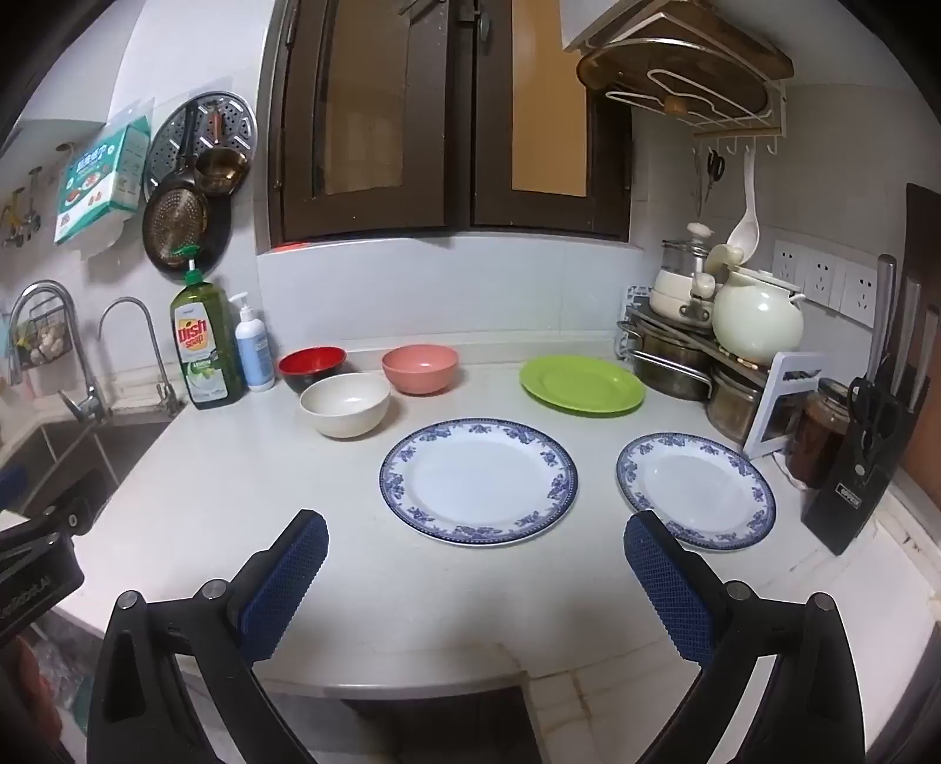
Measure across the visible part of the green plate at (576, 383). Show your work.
True size ≈ 21.4 cm
Edge pixels: (520, 375), (644, 394)
Size in the image = √((644 − 520)² + (394 − 375)²) = 125 px
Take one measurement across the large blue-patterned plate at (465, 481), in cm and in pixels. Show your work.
True size ≈ 21.2 cm
Edge pixels: (379, 482), (577, 482)
Size in the image = 577 − 379 = 198 px
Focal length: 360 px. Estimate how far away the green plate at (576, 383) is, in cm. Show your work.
Distance = focal length × true size ÷ size in the image = 360 × 21.4 ÷ 125 = 61.6 cm
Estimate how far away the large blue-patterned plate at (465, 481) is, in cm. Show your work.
Distance = focal length × true size ÷ size in the image = 360 × 21.2 ÷ 198 = 38.5 cm
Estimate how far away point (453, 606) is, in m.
0.258
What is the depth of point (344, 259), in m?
0.575
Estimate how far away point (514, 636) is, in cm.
23.3
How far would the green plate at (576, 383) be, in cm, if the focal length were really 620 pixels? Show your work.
Distance = focal length × true size ÷ size in the image = 620 × 21.4 ÷ 125 = 106.1 cm
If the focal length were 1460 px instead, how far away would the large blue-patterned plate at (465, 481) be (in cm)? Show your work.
Distance = focal length × true size ÷ size in the image = 1460 × 21.2 ÷ 198 = 156.3 cm
